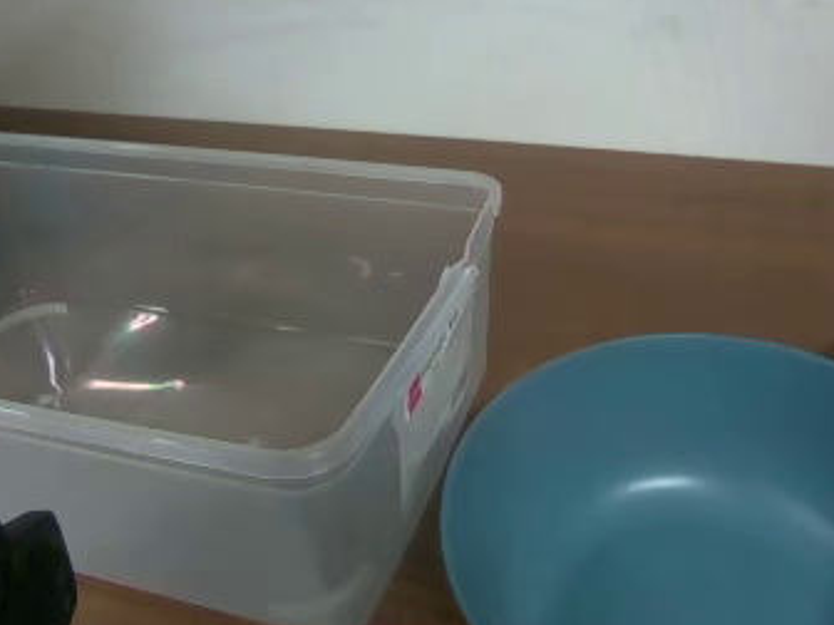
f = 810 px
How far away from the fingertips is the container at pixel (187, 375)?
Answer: 34.1 cm
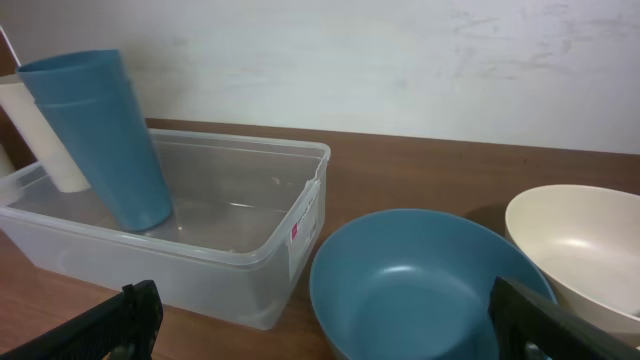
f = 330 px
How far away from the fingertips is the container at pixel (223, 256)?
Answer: 14.7 cm
